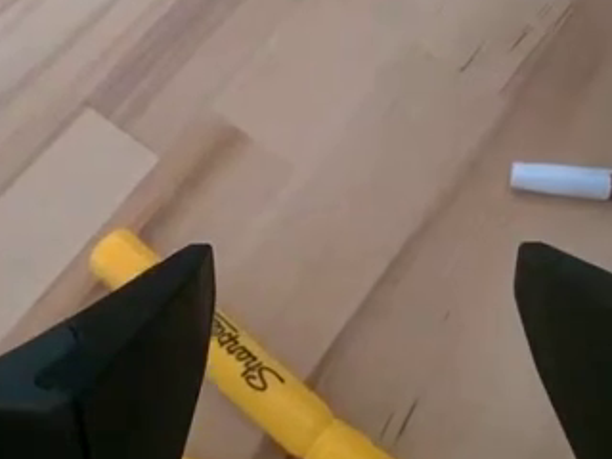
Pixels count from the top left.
Operator: For alignment with the yellow marker at (x=253, y=381), what lateral step should the arm take? In cm, please.
Robot: 2.8 centimetres to the left
Operator: How far forward is the yellow marker at (x=253, y=381), measured from the fingertips along where the gripper points? In cm, please.
Robot: around 5.3 centimetres
Operator: What's the image-vertical offset of the yellow marker at (x=253, y=381) from the gripper's line in the wrist camera? In cm, please.
Robot: 6.6 centimetres down
